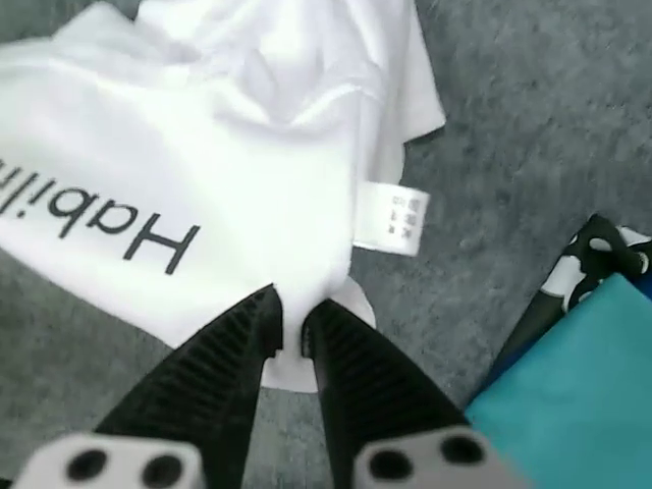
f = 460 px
Pick the nearer of the spot at pixel column 600, row 396 and the spot at pixel column 395, row 447.
Answer: That's the spot at pixel column 395, row 447.
Is the spot at pixel column 529, row 91 nearer to the camera than the spot at pixel column 145, row 265, or the other way round?
Answer: The spot at pixel column 145, row 265 is closer to the camera.
Farther one, the spot at pixel column 335, row 318 or the spot at pixel column 639, row 114?
Answer: The spot at pixel column 639, row 114, by depth.
